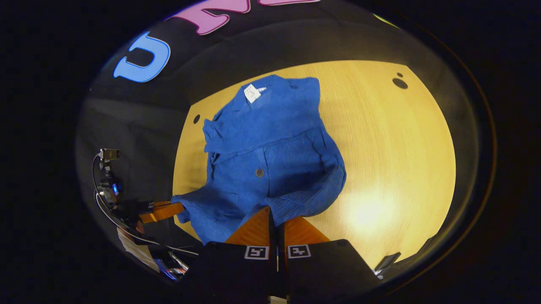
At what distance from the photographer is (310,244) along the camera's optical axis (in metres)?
0.066

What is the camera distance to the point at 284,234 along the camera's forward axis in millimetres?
89

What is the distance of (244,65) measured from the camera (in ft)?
1.313

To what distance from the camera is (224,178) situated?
15.01 inches

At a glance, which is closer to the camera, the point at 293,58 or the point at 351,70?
the point at 351,70

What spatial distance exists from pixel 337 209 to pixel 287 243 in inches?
9.10

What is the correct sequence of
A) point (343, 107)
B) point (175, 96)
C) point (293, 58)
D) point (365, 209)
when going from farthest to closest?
point (175, 96) > point (293, 58) > point (343, 107) > point (365, 209)

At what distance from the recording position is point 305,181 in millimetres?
287

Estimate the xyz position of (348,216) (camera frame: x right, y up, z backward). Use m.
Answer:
(0.167, -0.153, -0.236)

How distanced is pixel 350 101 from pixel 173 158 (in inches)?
50.23

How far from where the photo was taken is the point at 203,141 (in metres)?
0.514

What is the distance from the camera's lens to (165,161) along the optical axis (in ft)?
3.072

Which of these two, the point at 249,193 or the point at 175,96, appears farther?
the point at 175,96

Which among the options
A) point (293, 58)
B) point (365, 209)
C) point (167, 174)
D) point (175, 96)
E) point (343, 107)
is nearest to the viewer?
point (365, 209)

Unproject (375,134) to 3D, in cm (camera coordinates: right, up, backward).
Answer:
(24.6, 5.8, -25.3)

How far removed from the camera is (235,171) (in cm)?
37.1

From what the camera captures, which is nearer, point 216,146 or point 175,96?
point 216,146

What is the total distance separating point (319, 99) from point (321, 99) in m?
0.012

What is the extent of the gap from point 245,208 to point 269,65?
0.554m

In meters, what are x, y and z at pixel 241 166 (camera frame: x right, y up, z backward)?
(-0.084, -0.034, -0.366)

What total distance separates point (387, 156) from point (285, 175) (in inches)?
9.90

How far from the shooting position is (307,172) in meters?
0.292

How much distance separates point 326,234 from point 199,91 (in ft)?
2.613
